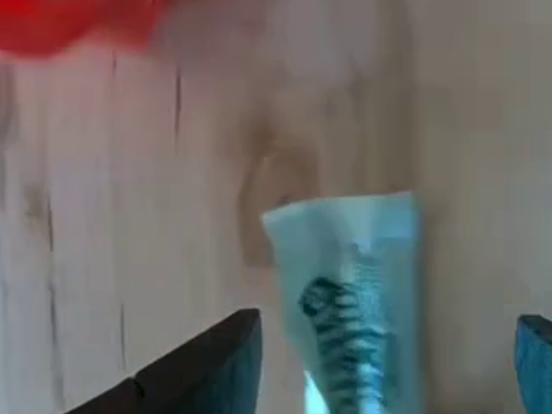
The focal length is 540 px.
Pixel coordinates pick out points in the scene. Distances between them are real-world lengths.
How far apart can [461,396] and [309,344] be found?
0.036 metres

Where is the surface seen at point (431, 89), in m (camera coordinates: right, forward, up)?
(0.034, 0.115, 0.025)

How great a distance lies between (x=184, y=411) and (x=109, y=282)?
0.056 m

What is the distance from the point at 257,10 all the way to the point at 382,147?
0.127ft

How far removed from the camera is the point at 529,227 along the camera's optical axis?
11.4cm

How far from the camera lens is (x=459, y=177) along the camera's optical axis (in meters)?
0.115

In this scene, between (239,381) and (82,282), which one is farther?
(82,282)

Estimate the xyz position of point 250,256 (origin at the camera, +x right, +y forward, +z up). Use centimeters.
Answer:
(-0.5, 11.7, -1.1)

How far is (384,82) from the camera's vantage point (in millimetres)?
116

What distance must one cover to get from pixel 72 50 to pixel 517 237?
0.336ft

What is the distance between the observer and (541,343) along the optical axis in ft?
0.286

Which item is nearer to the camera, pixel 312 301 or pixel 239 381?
pixel 239 381

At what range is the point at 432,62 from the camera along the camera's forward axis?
11.5cm

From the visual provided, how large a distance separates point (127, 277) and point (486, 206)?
0.079 metres

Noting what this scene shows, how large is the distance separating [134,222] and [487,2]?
89 mm

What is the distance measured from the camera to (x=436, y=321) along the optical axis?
0.376 feet

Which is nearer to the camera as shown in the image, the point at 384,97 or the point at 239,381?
the point at 239,381

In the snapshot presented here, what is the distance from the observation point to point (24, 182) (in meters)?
0.120

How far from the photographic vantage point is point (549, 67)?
0.114 m

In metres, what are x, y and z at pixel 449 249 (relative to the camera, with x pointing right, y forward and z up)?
(0.038, 0.115, -0.009)

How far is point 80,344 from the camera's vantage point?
11.9 centimetres
